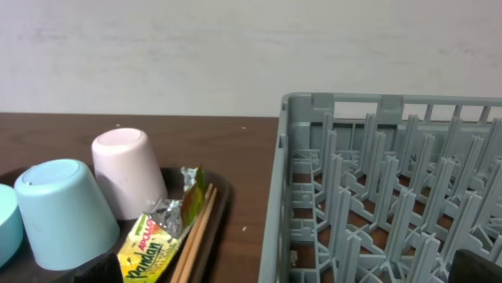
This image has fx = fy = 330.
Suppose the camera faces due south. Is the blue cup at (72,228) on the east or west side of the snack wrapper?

east

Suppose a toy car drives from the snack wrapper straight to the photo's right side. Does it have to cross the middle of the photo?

yes

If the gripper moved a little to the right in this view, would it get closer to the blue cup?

no

